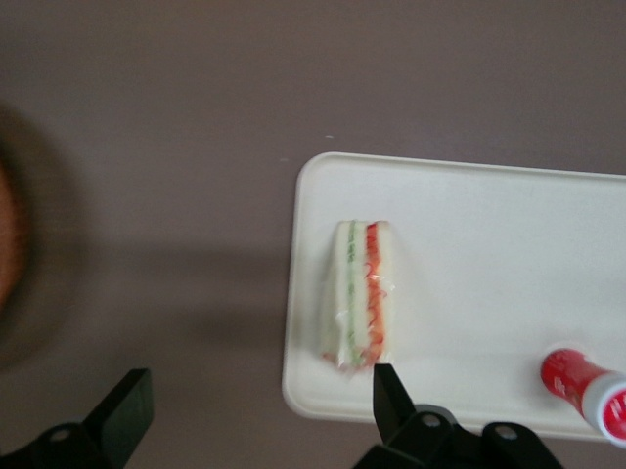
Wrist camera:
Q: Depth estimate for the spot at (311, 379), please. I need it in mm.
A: 388 millimetres
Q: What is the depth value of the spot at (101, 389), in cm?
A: 39.3 centimetres
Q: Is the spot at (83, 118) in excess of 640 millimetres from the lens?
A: no
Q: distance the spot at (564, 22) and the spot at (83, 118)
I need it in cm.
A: 48.1 centimetres
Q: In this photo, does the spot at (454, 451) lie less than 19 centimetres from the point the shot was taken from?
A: yes
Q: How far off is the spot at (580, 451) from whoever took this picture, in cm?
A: 38.7 centimetres
